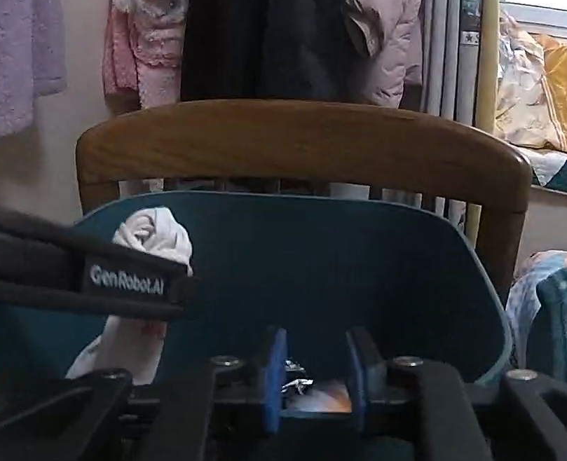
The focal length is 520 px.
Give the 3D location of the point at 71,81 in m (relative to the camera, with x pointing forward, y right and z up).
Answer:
(0.975, -0.437, 0.300)

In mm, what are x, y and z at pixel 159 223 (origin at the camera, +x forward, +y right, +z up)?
(218, -53, 3)

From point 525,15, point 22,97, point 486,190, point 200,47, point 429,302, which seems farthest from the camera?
point 525,15

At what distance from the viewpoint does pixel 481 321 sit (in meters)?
0.190

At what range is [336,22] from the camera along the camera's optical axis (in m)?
0.938

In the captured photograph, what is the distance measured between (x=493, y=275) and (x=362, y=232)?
0.633ft

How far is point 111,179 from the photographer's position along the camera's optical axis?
1.647ft

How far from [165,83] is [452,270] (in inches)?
37.44

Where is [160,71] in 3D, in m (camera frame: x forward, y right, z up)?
(1.060, -0.266, 0.339)

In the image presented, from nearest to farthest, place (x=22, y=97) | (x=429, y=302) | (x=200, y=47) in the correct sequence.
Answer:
(x=429, y=302) < (x=22, y=97) < (x=200, y=47)

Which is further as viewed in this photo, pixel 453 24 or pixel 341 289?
pixel 453 24

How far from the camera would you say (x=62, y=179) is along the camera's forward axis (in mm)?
1001

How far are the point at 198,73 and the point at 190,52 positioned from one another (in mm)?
58

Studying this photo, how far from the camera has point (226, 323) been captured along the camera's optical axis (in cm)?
33.9

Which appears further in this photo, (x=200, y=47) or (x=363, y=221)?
(x=200, y=47)

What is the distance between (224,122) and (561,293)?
0.416 metres

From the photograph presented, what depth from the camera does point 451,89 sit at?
46.41 inches

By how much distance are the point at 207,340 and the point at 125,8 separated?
889 mm

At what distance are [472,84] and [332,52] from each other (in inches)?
16.86

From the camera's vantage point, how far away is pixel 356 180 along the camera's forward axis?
494 mm

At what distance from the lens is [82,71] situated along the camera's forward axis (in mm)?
1004

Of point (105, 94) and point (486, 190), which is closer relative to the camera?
point (486, 190)

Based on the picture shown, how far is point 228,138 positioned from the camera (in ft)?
1.661
